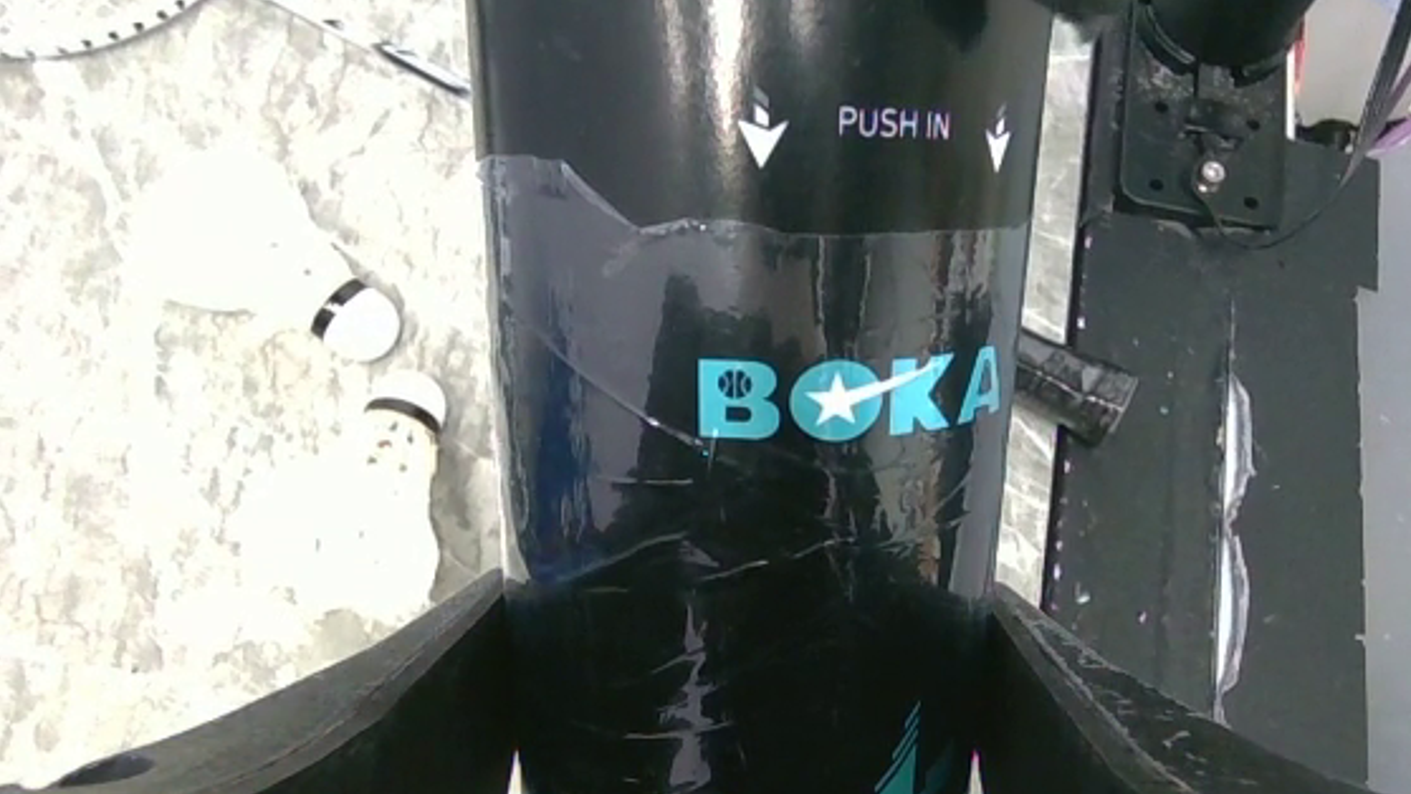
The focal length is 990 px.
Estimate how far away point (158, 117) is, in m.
0.40
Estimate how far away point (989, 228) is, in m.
0.10
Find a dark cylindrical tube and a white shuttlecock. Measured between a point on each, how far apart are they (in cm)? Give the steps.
Dark cylindrical tube: pixel (762, 125), depth ≈ 8.9 cm
White shuttlecock: pixel (228, 238), depth ≈ 37.5 cm
Offset in the image plane ≈ 22.2 cm
Depth offset = 37.5 - 8.9 = 28.6 cm
Straight-line distance = √(offset in the image plane² + depth offset²) = √(22.2² + 28.6²) = 36.2 cm
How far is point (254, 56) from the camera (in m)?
0.41
